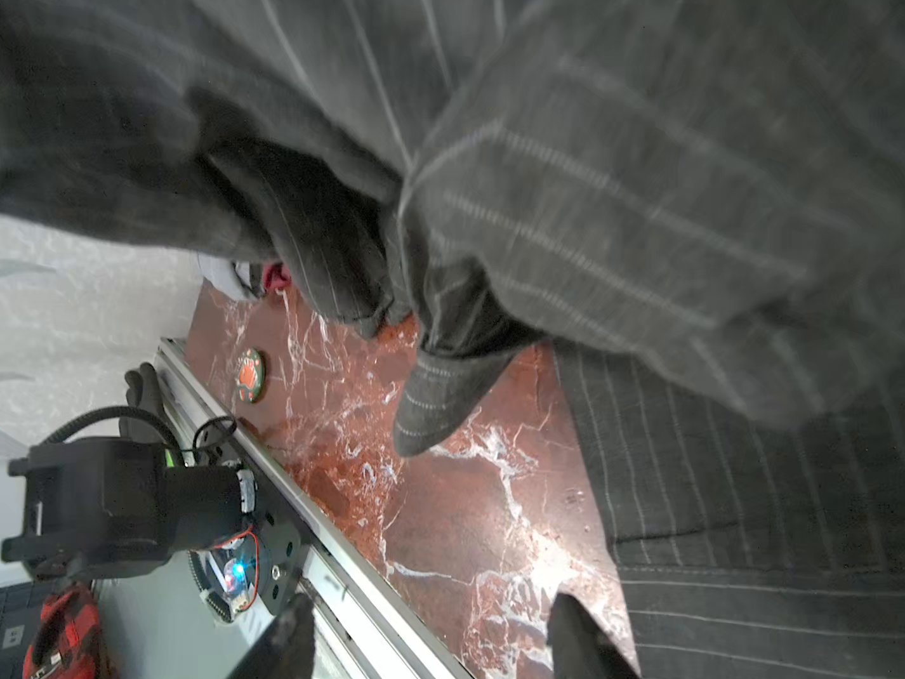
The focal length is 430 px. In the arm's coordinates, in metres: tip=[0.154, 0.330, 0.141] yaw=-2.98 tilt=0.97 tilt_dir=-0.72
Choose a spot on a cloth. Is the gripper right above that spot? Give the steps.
Cloth: at (169, 102)
Going straight down, the gripper lands at: (614, 543)
Gap right in the picture ≈ -0.040 m
Gap up in the picture ≈ 0.115 m
Picture right, in the arm's axes = (cos(yaw), sin(yaw)) = (cos(-2.98), sin(-2.98)) = (-0.987, -0.161)
Picture up, in the arm's axes = (-sin(yaw), cos(yaw)) = (0.161, -0.987)
Move = gap right × picture right + gap up × picture up = -0.040 × (-0.987, -0.161) + 0.115 × (0.161, -0.987) = (0.058, -0.107) m
Target = tip + move = (0.154, 0.330) + (0.058, -0.107) = (0.212, 0.223) m
Length of the move = √(0.058² + (-0.107)²) = 0.122 m
Lined up (within 0.02 m)? 0.122 ≥ 0.02, so no
